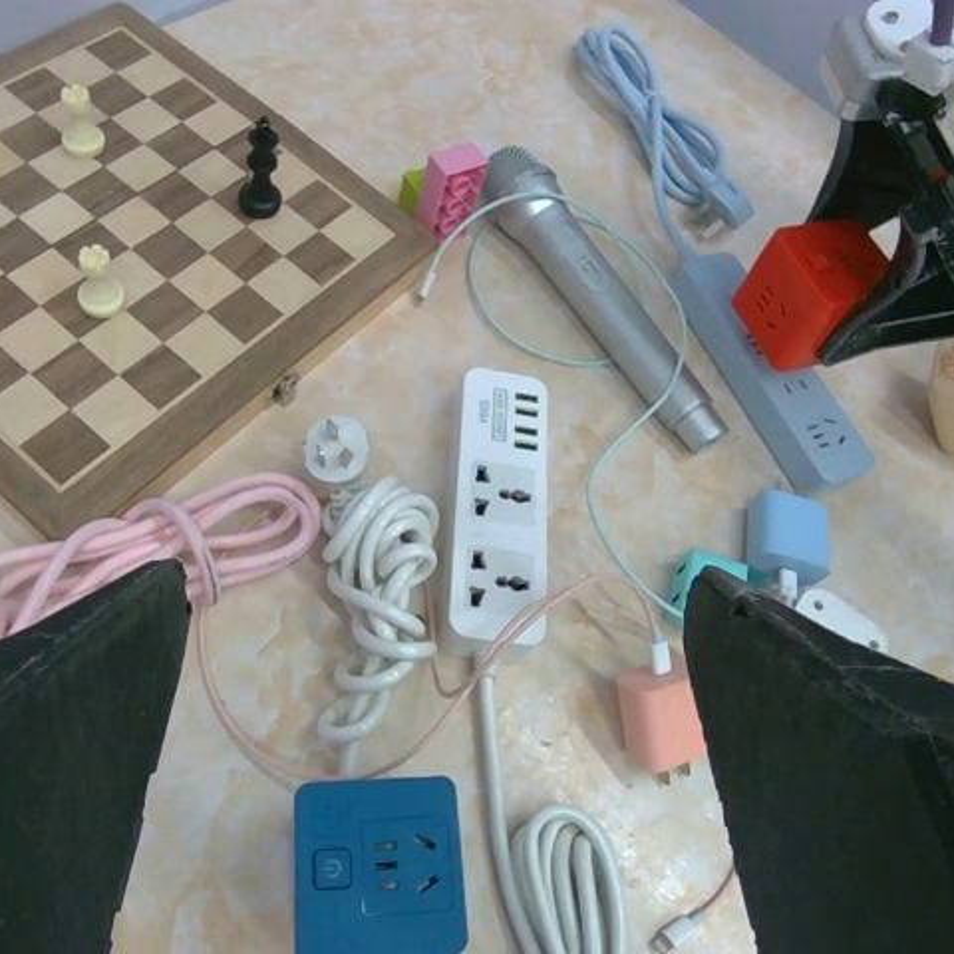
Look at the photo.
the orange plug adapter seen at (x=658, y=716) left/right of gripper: right
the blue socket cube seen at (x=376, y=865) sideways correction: left by 2 centimetres
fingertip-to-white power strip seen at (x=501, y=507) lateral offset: right by 4 centimetres
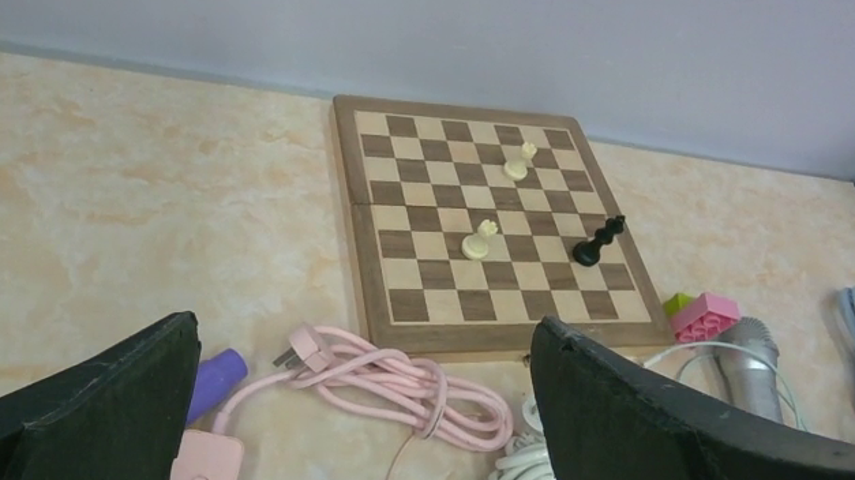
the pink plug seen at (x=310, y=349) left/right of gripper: left
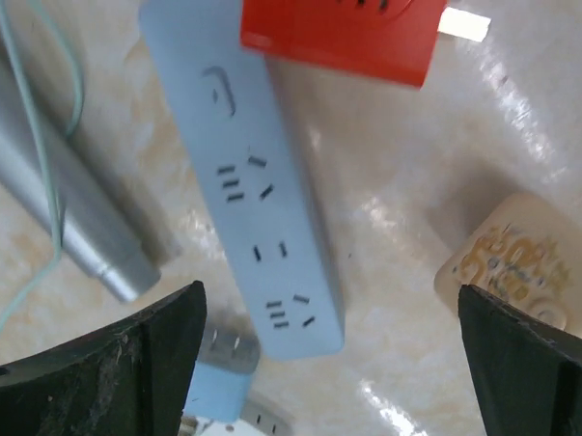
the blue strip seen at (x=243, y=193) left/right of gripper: left
